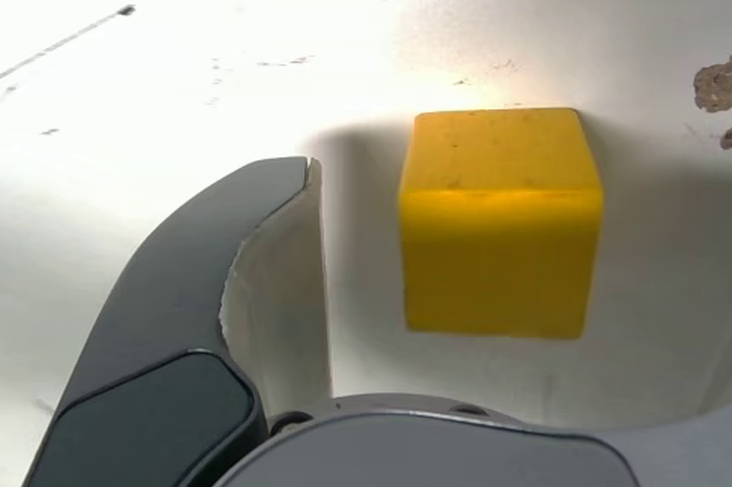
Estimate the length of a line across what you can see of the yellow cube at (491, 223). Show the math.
Physical size ≈ 3.5 cm
Edge pixels: (399, 223), (600, 223)
Apparent size = 600 - 399 = 201 px
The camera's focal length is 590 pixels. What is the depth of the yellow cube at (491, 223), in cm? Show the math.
Depth = focal length × physical size / apparent size = 590 × 3.5 / 201 = 10.3 cm
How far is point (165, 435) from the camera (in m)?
0.065
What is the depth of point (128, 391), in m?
0.071
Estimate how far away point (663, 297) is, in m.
0.167
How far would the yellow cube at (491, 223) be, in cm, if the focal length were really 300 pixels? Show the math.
Depth = focal length × physical size / apparent size = 300 × 3.5 / 201 = 5.2 cm
